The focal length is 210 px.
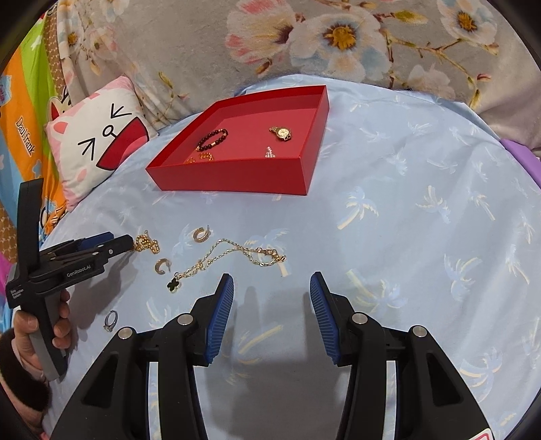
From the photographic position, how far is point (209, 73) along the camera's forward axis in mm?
421

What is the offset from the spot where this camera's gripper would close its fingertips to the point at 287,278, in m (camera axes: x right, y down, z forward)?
(0.011, 0.002, 0.029)

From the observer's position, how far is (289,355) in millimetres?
117

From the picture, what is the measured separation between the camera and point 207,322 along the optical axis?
0.080 meters

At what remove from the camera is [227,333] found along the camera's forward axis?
0.135m

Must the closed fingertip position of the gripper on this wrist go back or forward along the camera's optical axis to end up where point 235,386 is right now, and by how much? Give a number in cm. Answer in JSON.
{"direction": "back", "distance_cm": 2.2}

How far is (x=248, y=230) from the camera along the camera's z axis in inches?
7.96

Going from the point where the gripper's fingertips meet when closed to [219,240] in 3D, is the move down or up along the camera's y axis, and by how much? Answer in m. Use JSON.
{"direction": "up", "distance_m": 0.024}

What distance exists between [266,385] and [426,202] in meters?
0.218

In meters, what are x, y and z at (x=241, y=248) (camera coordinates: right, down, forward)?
(-0.027, 0.019, 0.187)

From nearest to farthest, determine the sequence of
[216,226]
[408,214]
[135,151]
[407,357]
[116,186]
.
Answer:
[407,357]
[408,214]
[216,226]
[116,186]
[135,151]

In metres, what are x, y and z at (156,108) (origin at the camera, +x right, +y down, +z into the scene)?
(-0.388, -0.399, 0.543)

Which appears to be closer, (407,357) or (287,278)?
(407,357)

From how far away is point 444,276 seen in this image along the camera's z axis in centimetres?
12.2

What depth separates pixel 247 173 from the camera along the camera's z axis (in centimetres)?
21.9

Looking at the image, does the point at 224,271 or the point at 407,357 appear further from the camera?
the point at 224,271

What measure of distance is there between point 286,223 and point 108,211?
1.151 feet

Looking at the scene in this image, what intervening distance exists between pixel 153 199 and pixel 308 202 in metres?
0.239

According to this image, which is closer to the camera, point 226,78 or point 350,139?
point 350,139

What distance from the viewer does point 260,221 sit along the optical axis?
208 mm

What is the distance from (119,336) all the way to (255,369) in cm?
8.9

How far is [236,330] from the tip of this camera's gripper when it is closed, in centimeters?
4.7

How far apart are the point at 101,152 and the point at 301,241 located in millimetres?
601

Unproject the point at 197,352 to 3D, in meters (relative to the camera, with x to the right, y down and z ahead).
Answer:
(-0.027, 0.046, 0.064)

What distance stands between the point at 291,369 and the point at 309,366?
1.1 cm

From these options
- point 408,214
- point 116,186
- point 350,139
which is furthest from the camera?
point 116,186

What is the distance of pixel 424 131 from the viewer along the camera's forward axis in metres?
0.242
